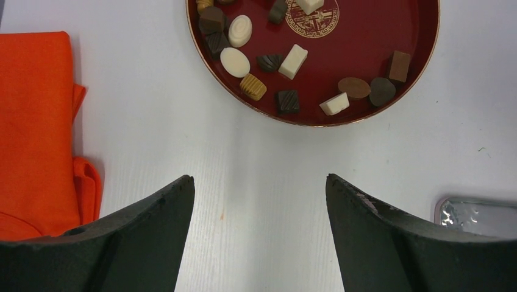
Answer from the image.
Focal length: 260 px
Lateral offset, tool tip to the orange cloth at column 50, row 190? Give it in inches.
8.8 inches left, more or less.
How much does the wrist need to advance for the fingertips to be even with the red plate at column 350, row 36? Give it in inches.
Roughly 9.2 inches.
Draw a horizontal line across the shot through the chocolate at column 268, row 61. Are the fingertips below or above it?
The fingertips appear below the chocolate at column 268, row 61 in the shot.
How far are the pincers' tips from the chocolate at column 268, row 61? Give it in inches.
That's about 7.5 inches.
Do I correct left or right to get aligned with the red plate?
It's right for the red plate.
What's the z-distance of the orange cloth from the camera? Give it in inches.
10.9 inches or so.
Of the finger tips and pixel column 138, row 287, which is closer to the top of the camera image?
The finger tips are closer to the top edge than pixel column 138, row 287.
